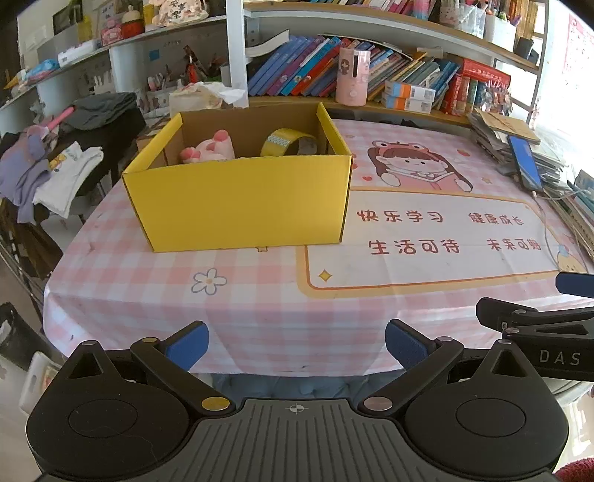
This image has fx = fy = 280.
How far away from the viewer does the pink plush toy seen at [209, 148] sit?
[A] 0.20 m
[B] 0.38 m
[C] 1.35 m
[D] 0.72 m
B

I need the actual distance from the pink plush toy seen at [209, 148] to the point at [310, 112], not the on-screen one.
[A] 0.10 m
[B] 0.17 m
B

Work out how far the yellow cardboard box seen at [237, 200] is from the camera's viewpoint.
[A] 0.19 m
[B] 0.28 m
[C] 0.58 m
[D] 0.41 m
B

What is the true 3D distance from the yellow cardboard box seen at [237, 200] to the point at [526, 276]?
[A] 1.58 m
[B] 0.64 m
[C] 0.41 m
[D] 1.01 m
C

